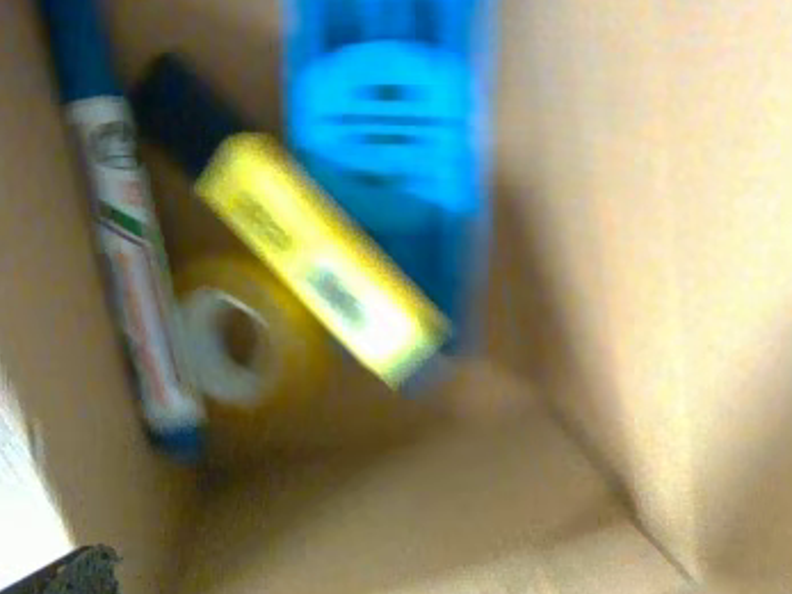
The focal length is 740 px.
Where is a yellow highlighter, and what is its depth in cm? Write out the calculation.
Location: (256, 190)
Edges: (144, 75), (425, 362)
Size in pixels = √((425 − 144)² + (362 − 75)²) = 402 px
Actual size ≈ 12.0 cm
Depth = focal length × actual size / size in pixels = 740 × 12.0 / 402 = 22.1 cm
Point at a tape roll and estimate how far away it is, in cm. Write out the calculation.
Location: (252, 339)
Edges: (218, 256), (281, 412)
Size in pixels = √((281 − 218)² + (412 − 256)²) = 168 px
Actual size ≈ 5.5 cm
Depth = focal length × actual size / size in pixels = 740 × 5.5 / 168 = 24.2 cm
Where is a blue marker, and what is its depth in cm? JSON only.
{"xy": [94, 108], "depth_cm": 20.7}
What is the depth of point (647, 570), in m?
0.19
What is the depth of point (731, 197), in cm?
18.7
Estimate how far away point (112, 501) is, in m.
0.18
